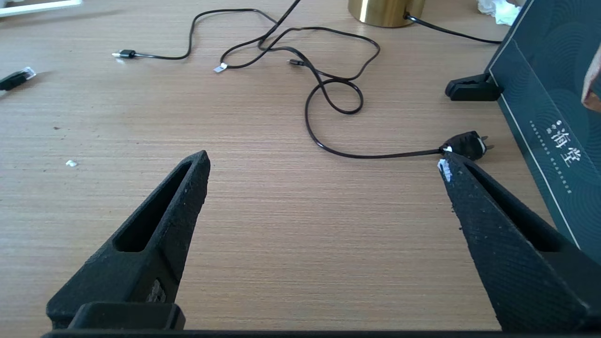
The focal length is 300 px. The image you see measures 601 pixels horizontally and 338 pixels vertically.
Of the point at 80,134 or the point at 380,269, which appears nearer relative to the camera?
the point at 380,269

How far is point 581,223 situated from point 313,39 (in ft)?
1.27

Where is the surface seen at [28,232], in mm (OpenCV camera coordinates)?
(-257, 60, 289)

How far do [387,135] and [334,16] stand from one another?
0.26m

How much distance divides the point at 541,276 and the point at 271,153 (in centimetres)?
28.6

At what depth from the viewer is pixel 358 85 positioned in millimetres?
403

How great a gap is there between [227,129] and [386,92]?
0.684 ft

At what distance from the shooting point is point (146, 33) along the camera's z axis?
46.8cm

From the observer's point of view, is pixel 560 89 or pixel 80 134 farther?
pixel 80 134

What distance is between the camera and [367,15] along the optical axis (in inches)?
18.52

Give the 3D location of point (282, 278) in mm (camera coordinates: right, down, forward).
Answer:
(-14, 95, 264)

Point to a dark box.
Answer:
(540,108)

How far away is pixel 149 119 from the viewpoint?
368mm

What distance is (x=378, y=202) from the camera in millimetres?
307

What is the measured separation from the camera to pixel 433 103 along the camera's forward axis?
386mm

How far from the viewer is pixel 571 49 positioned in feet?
0.92

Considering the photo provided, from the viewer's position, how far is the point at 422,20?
454 millimetres

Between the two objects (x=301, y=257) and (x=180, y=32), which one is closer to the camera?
(x=301, y=257)
